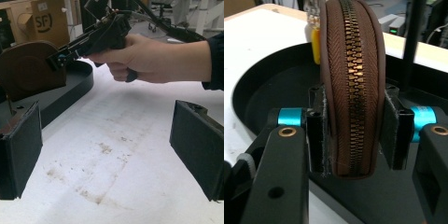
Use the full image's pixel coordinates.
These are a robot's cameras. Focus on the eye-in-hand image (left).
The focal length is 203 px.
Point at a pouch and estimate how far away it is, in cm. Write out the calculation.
Pixel: (26, 70)
Opposite edges: (22, 44), (36, 93)
Apparent size = sqrt((36 - 22)^2 + (93 - 44)^2) = 51 px
Physical size ≈ 8.3 cm
Distance from the camera = focal length * physical size / apparent size = 203 * 8.3 / 51 = 33.0 cm
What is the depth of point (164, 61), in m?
0.312
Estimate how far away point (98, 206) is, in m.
0.203
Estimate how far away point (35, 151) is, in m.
0.096
